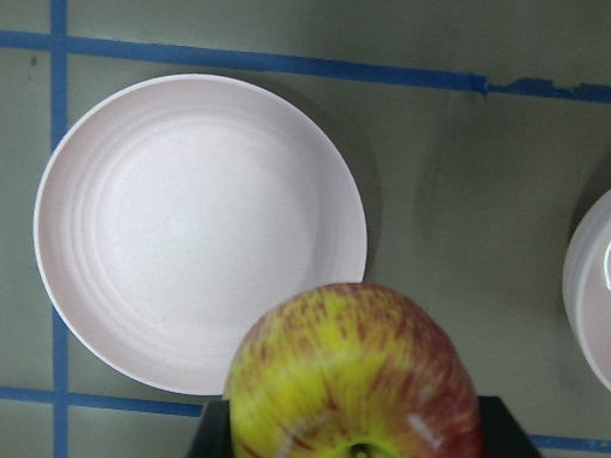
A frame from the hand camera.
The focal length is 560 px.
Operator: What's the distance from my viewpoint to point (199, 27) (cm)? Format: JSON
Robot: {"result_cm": 32.9}
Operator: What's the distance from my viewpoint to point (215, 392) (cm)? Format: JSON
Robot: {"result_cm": 36.3}
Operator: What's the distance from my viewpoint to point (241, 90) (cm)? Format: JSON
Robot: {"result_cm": 31.5}
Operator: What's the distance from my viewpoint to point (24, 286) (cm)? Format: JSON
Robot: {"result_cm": 37.6}
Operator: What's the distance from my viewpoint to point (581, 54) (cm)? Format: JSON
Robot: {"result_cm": 32.7}
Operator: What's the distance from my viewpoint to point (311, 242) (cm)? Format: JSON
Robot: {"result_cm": 35.7}
